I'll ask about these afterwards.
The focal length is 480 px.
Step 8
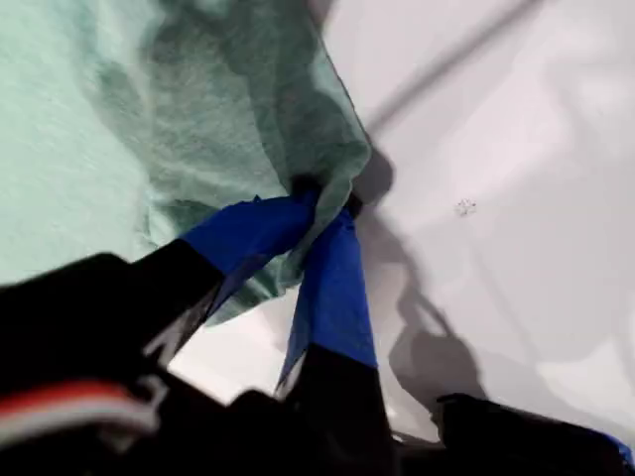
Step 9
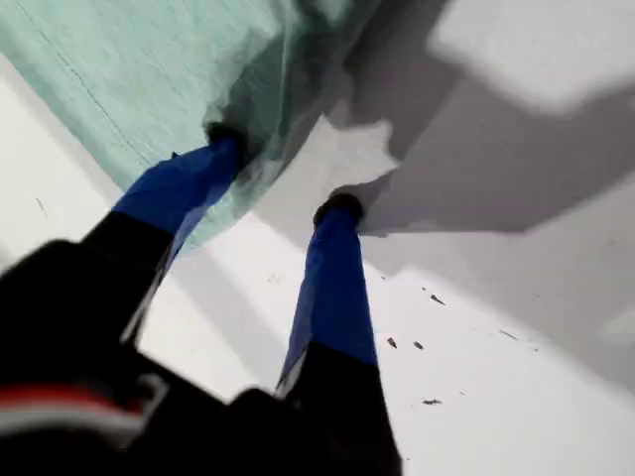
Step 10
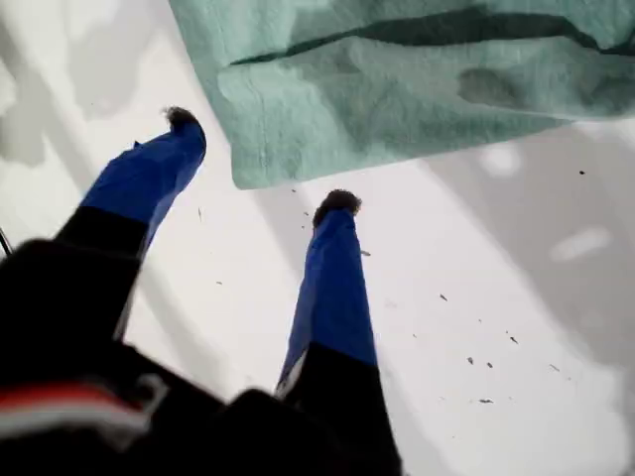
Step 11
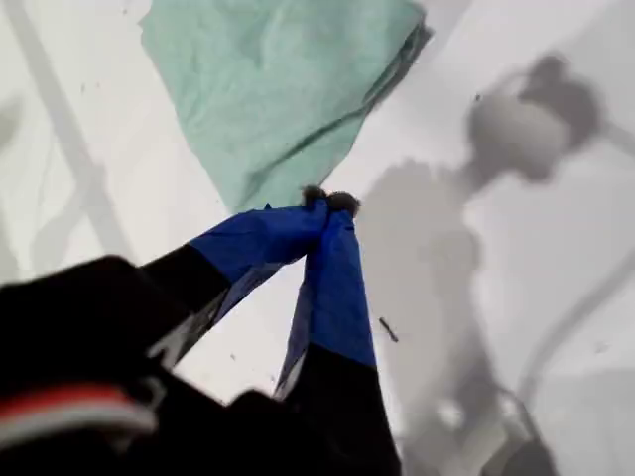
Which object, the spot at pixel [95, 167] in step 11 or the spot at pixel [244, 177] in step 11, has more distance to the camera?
spot at pixel [95, 167] in step 11
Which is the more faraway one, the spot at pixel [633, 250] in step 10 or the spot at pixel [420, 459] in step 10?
spot at pixel [420, 459] in step 10
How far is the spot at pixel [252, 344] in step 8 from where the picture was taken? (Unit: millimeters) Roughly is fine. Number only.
245
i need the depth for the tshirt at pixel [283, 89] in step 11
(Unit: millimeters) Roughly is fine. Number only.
301
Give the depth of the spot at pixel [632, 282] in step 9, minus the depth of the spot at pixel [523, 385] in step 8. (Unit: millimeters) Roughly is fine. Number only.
-90
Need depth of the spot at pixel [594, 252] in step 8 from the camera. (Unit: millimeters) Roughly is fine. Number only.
160
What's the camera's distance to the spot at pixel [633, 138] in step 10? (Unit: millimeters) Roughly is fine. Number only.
155
